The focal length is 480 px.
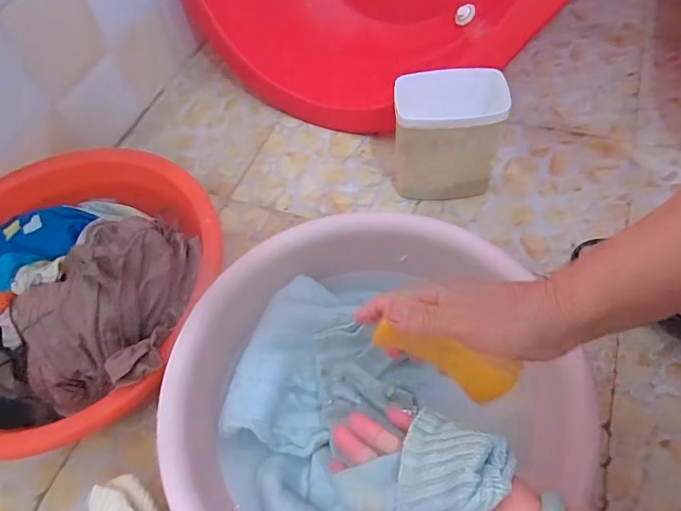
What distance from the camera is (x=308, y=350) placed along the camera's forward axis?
0.535m

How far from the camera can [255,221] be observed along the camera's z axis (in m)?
0.754

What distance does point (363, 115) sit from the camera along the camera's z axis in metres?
0.802

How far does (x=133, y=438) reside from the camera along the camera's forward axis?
60.8 cm

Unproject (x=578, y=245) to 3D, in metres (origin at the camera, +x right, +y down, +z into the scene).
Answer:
(0.333, -0.013, 0.678)

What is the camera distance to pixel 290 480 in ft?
1.592

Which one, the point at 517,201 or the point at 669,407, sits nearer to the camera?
the point at 669,407

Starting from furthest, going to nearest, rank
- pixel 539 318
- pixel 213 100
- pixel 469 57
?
pixel 213 100
pixel 469 57
pixel 539 318

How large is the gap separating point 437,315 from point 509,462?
0.106 metres

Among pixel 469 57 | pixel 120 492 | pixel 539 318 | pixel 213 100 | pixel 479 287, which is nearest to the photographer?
pixel 539 318

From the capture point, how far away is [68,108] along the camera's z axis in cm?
77.3

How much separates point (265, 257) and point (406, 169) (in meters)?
0.277

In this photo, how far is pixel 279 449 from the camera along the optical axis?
49.9 centimetres

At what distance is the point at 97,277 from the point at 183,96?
0.548m

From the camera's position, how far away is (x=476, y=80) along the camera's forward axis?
652 millimetres

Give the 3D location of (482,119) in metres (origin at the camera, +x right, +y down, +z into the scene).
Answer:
(0.181, -0.174, 0.621)

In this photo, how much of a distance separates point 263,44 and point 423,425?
2.285ft

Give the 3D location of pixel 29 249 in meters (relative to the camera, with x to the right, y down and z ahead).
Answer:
(-0.386, -0.008, 0.602)

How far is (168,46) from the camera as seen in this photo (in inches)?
35.74

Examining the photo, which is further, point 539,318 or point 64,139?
point 64,139

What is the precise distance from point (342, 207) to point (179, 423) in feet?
1.357

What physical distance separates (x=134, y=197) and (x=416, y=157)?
398mm

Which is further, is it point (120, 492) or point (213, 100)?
point (213, 100)
